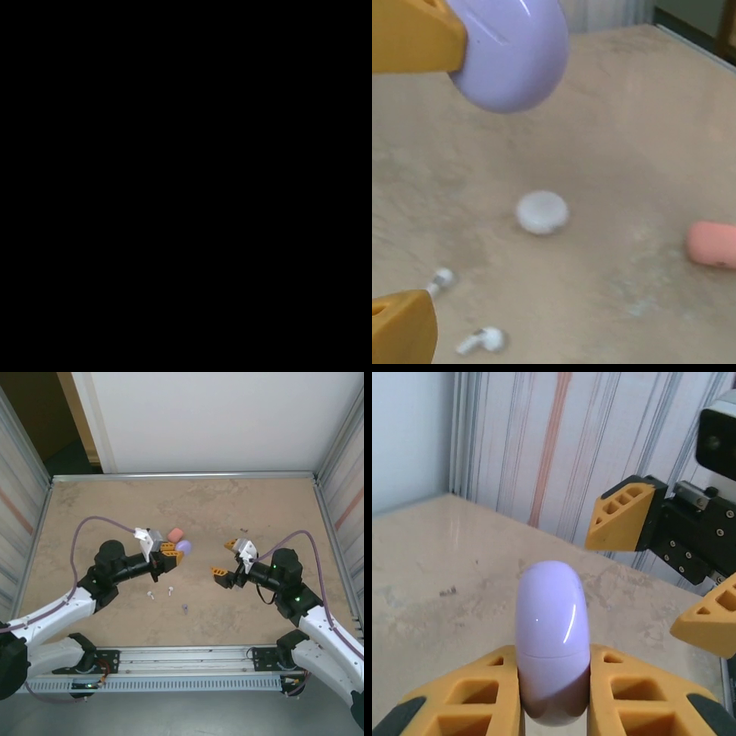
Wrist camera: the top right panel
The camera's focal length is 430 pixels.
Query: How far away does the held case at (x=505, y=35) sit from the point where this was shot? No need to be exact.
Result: Looks like 13 centimetres.
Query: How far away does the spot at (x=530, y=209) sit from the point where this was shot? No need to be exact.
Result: Looks like 42 centimetres.
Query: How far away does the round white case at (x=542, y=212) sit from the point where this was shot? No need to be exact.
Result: Looks like 42 centimetres.
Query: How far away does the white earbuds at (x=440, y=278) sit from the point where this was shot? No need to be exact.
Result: Looks like 37 centimetres.
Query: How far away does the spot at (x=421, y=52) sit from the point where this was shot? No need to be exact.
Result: Looks like 14 centimetres.
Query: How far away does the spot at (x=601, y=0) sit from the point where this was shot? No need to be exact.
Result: Looks like 85 centimetres.
